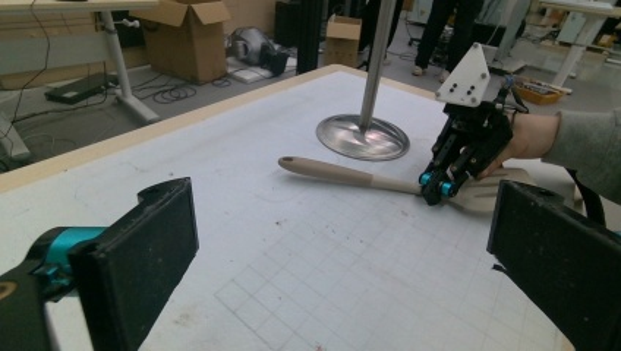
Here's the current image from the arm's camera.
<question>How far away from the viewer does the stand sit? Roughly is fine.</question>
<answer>About 50 centimetres.</answer>
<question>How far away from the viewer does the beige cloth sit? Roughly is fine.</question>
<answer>Beige cloth not found.</answer>
